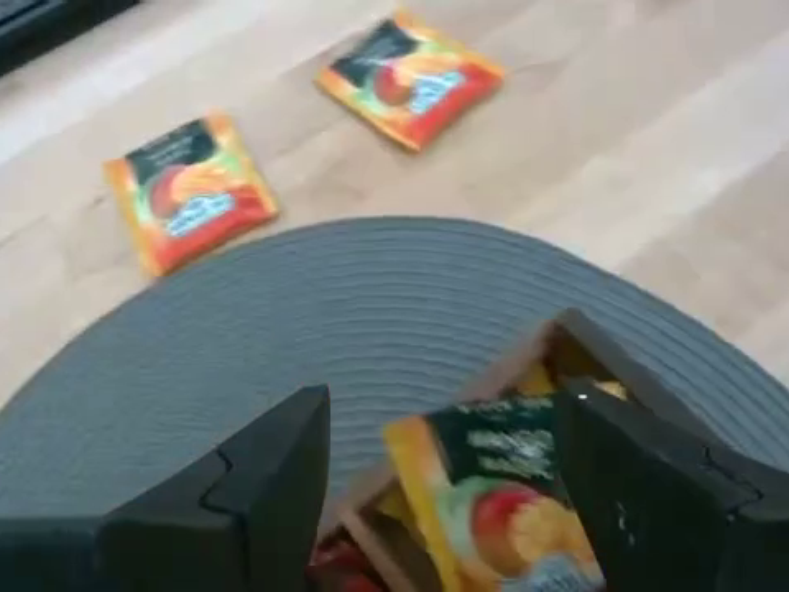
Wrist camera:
Input: By how much, and which way, is the orange-yellow packet at (194,198) off to the side of the gripper?
Output: left 10.3 cm
Input: Quick one: in the hand's frame, is the orange-yellow packet at (194,198) up or down from the tool line, and how far?
Output: up 1.5 cm
Input: How far does the hand have to reach forward to get level with the orange-yellow packet at (194,198)?
Output: 15.8 cm
